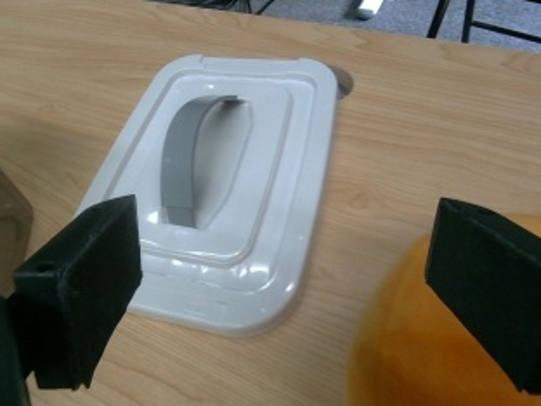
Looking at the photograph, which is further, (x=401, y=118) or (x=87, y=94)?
(x=87, y=94)

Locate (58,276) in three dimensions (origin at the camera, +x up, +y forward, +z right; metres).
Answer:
(-0.012, 0.061, -0.036)

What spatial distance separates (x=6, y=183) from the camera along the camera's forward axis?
0.255 meters

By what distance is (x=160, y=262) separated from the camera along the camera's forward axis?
0.791 feet

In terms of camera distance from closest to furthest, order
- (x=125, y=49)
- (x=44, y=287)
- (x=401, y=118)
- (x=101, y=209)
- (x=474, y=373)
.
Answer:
(x=44, y=287) → (x=101, y=209) → (x=474, y=373) → (x=401, y=118) → (x=125, y=49)

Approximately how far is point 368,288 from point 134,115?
234mm

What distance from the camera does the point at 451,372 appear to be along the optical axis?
0.411 ft

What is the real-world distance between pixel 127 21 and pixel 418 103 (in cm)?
33.3

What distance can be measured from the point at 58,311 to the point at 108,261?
0.017m

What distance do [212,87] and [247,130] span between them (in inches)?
2.80

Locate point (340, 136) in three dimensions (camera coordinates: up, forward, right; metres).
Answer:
(0.052, 0.295, 0.054)

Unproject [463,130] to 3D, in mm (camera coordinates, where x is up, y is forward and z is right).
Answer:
(53, 288, 143)

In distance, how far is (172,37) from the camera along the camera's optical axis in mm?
396

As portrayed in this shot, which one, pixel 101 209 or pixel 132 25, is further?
pixel 132 25

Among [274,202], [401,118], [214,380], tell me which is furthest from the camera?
[401,118]

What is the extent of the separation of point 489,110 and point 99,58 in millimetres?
370

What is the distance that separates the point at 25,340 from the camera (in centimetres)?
6.4

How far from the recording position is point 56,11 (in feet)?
1.498

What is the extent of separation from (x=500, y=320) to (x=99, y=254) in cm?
8.2

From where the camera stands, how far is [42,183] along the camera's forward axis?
298mm

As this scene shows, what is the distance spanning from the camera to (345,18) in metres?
1.448

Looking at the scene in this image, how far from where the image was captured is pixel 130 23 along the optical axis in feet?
1.383
